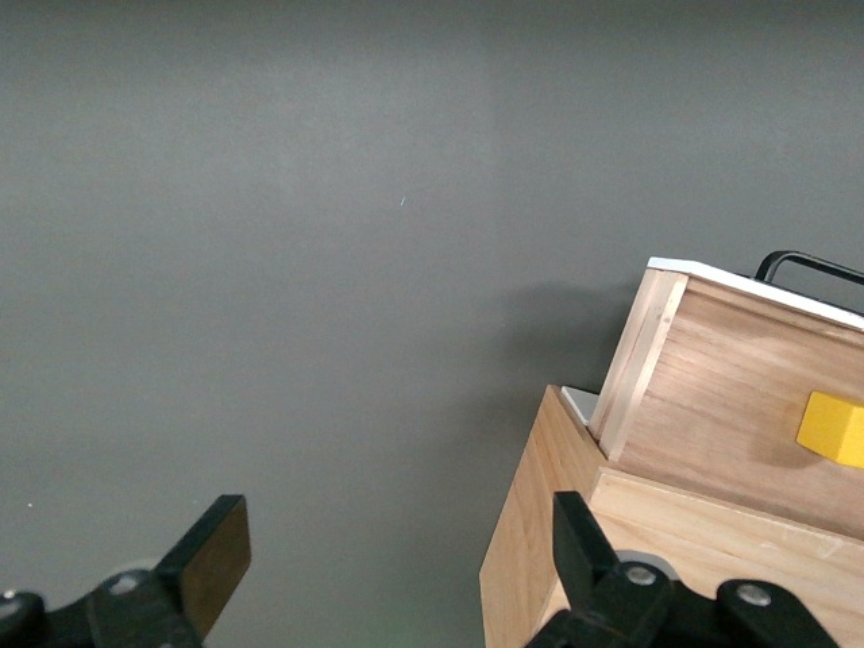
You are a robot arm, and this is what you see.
Query: What lateral correction lines the TCP up with the block at (832, 424)?
Result: 32.4 centimetres right
Query: What is the depth gap between the gripper fingertips and the block at (832, 424), along the approach direction only?
Result: 24.6 centimetres
